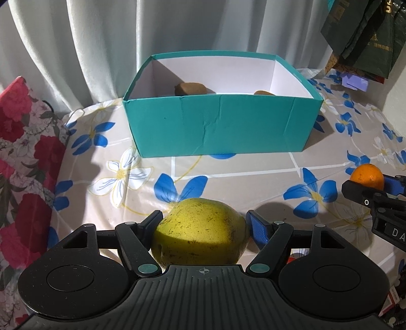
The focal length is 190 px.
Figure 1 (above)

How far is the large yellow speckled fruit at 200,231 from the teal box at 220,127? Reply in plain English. Close to 18.7 cm.
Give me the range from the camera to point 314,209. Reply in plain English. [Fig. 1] It's about 23.8 cm away.
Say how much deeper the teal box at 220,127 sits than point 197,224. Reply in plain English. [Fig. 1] Approximately 15.8 cm.
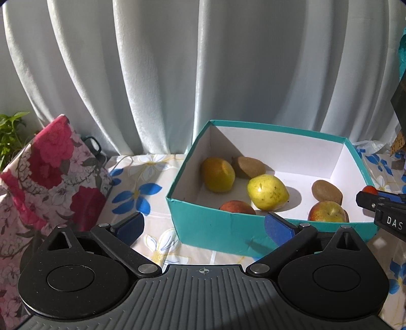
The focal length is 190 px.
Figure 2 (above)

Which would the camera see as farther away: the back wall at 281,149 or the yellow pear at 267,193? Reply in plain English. The more distant is the back wall.
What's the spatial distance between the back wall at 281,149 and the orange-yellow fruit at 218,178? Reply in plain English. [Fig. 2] I get 14.2 cm.
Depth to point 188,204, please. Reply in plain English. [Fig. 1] Maybe 11.6 cm.
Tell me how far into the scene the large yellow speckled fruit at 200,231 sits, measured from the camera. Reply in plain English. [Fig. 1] 9.9 cm.
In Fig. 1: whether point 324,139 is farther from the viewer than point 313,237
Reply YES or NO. YES
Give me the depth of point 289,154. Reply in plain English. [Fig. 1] Approximately 30.4 cm.
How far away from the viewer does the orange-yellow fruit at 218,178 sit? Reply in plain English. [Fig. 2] Somewhere near 33.3 cm.
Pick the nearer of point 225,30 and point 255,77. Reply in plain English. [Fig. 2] Point 225,30 is closest.
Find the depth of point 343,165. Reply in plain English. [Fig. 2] Its depth is about 30.2 cm.
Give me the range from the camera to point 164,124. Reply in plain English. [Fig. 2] 40.1 cm, roughly.
